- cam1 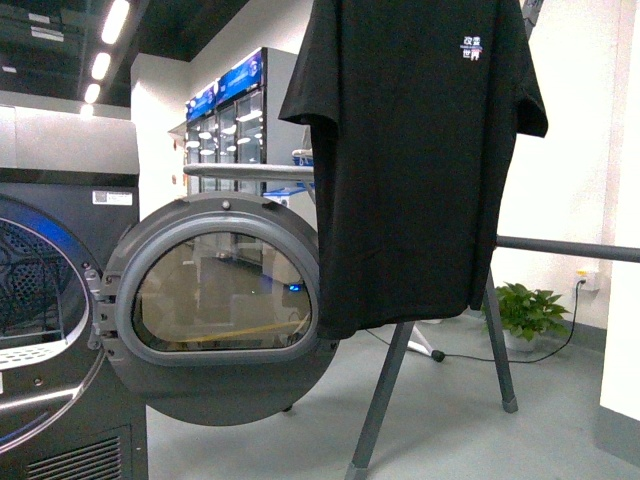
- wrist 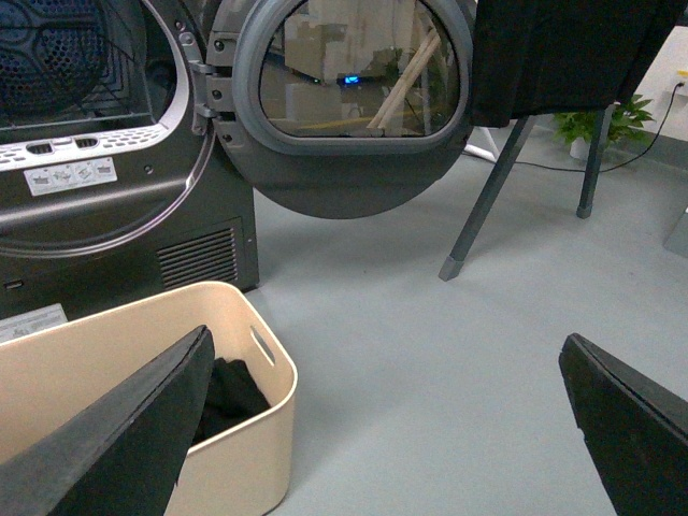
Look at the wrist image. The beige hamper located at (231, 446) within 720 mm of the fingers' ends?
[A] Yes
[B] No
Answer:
[A]
